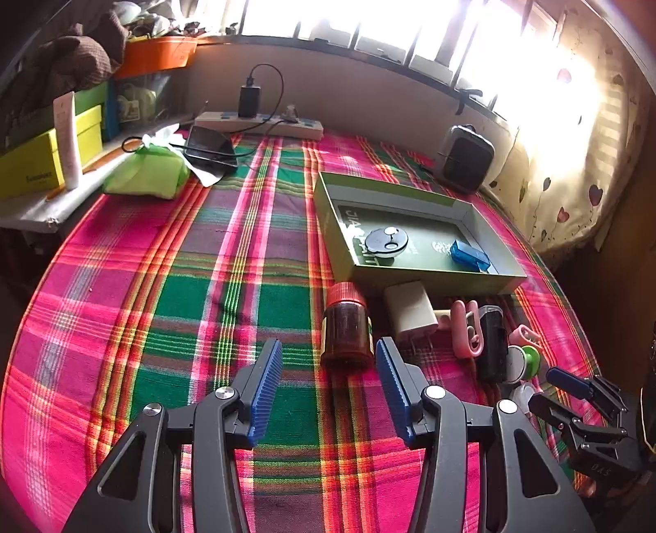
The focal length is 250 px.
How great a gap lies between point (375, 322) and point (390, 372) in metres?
0.095

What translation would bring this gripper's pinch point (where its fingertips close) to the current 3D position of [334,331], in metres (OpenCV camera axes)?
(0.004, -0.005, 0.012)

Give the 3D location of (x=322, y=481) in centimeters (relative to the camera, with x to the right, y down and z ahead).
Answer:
(-0.3, 11.0, 10.5)

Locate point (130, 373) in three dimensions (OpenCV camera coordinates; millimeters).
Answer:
(-121, 59, 113)

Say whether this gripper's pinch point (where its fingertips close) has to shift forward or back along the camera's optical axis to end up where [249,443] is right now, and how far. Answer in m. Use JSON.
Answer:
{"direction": "back", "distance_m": 0.068}

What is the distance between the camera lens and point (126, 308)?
13.9cm

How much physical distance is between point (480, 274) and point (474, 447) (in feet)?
0.498

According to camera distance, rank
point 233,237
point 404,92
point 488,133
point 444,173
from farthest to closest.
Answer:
point 488,133
point 404,92
point 444,173
point 233,237

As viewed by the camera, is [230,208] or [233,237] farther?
[230,208]

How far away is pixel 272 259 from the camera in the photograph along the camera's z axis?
204 millimetres

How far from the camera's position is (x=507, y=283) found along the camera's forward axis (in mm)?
236

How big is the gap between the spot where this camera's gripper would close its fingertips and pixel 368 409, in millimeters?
54

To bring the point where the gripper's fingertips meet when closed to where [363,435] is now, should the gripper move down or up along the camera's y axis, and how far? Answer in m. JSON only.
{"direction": "down", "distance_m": 0.058}

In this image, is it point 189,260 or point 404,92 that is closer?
point 189,260

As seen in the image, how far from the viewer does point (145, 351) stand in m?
0.126

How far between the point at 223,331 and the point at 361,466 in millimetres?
120

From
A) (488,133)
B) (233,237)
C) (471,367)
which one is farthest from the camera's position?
(488,133)

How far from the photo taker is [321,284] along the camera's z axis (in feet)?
0.651

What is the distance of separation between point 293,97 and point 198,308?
1.845 feet

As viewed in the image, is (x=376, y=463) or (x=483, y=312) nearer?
(x=376, y=463)

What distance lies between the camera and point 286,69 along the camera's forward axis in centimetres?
43.7

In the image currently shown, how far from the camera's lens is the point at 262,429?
0.239 feet

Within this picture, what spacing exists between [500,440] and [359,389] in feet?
0.348

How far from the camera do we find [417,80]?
0.455 m

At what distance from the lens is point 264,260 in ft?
0.660

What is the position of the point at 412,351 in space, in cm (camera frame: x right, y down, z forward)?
(6.4, 5.5, 17.6)

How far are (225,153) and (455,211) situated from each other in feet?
1.087
